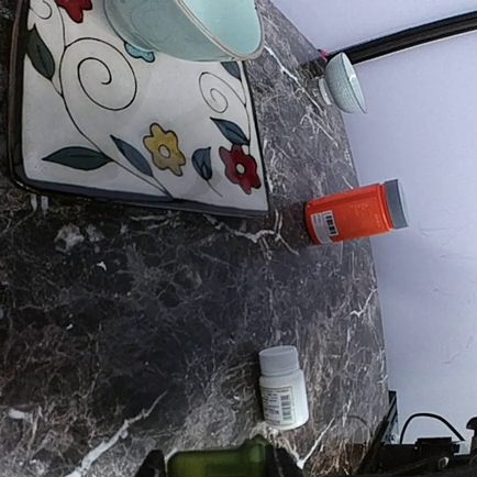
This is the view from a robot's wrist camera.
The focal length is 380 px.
In OpenGL-style texture coordinates with v = 0 at the bottom of the image, which has the greater v, the white bottle at (281, 381) or the floral tile at (118, 121)? -> the floral tile
Suppose both were swapped for identical balls at the same spots. Which ball would appear larger, the orange bottle at (365, 211) or the floral tile at (118, 121)? -> the floral tile
If you extend the line from the orange bottle at (365, 211) through the white bottle at (281, 381) beyond the white bottle at (281, 381), does it keep heading left or right horizontally? -> left
In the camera view, does sliding the floral tile at (118, 121) away from the orange bottle at (365, 211) mean moving it right or left? -> left
If you scatter-plot the objects' pixel coordinates on matplotlib's default y-up axes without inverting them, which of the orange bottle at (365, 211) or the floral tile at (118, 121) is plotted higher? -> the orange bottle
Suppose someone insists the orange bottle at (365, 211) is not closer to the camera than the floral tile at (118, 121). Are they wrong or right? -> right
